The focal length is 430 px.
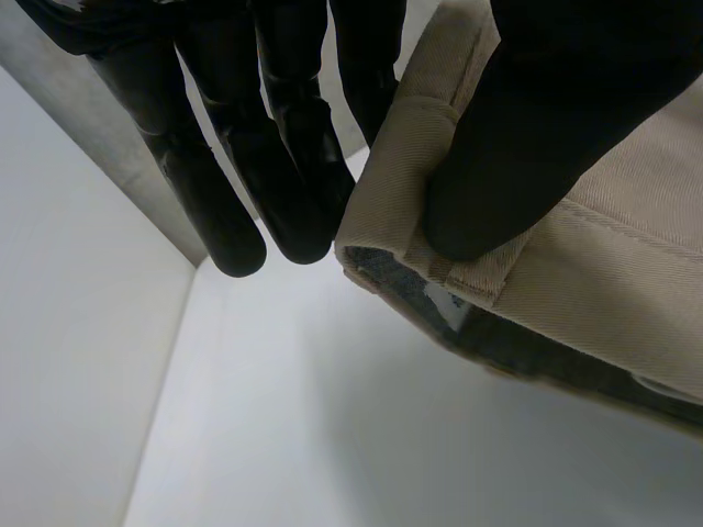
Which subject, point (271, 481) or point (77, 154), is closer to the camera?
point (271, 481)

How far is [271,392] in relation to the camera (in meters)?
0.305

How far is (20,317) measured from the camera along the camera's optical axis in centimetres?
30.6

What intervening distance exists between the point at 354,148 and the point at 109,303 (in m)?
0.355

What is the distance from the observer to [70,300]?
360mm

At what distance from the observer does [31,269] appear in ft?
1.118

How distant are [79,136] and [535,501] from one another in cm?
59.5

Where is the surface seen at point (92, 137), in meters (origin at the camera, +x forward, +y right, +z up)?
(0.526, -0.320, 0.160)

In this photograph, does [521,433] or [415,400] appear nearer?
[521,433]

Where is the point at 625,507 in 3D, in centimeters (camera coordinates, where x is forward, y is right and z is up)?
(15.8, 10.1, -8.9)

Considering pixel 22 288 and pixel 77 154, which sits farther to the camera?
pixel 77 154

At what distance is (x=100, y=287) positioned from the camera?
1.325 feet

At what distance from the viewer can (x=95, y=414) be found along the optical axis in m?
0.315

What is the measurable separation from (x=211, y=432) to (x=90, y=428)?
85mm

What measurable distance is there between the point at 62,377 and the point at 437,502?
10.84 inches

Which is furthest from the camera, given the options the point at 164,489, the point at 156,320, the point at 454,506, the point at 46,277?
the point at 156,320

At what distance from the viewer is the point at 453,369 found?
237 mm

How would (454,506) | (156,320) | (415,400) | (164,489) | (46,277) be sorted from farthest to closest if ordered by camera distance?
(156,320) → (46,277) → (164,489) → (415,400) → (454,506)

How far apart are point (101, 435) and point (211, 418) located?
0.078 metres

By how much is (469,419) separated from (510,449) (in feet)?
0.078

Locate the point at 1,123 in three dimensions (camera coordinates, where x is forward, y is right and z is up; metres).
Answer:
(0.412, -0.338, 0.139)

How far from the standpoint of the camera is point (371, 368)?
0.887 ft

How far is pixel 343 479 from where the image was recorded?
223 millimetres
